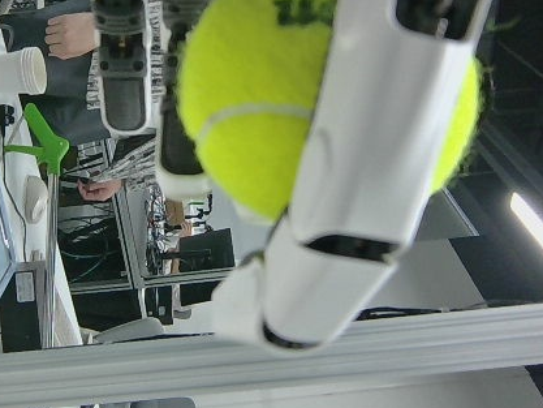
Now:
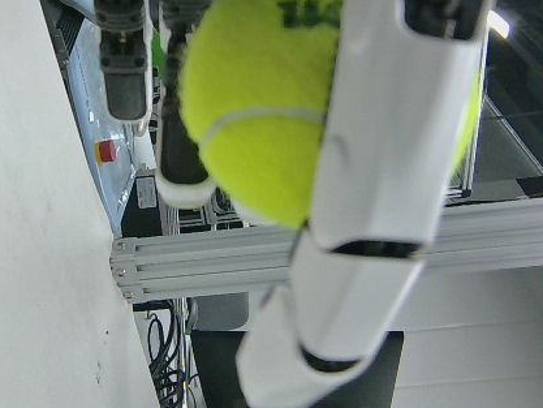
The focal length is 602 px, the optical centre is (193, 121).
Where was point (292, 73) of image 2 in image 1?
moved
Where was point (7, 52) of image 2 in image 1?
out of view
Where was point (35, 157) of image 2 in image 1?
out of view
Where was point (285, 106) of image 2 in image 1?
moved
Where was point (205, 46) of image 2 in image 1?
moved
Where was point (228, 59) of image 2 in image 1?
moved
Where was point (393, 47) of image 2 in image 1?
moved
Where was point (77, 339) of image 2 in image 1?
out of view
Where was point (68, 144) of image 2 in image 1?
out of view
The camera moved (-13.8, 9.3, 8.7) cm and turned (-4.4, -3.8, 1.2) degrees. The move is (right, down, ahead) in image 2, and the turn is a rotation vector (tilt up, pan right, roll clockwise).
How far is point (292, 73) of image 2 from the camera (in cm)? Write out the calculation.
Match in image 1: it moved, so can't triangulate
Depth by eye ~ 9.6 cm
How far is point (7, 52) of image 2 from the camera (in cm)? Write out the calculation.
Match in image 1: out of view, so can't triangulate
Depth by eye ~ 40.5 cm
